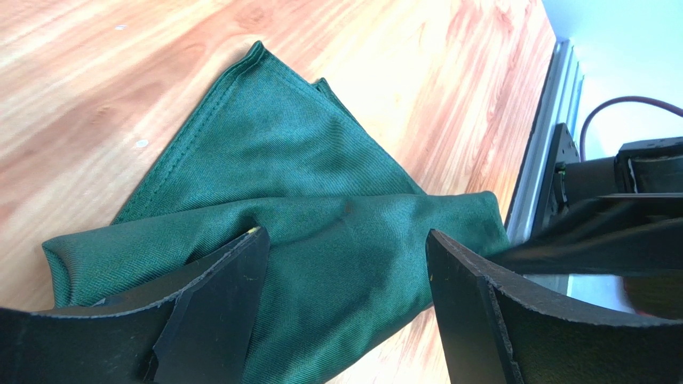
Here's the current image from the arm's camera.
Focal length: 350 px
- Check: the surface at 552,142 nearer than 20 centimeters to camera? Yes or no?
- no
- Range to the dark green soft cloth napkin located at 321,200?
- around 18.2 centimeters
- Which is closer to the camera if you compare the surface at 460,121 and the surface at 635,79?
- the surface at 460,121
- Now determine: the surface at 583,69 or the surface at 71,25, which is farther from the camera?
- the surface at 583,69
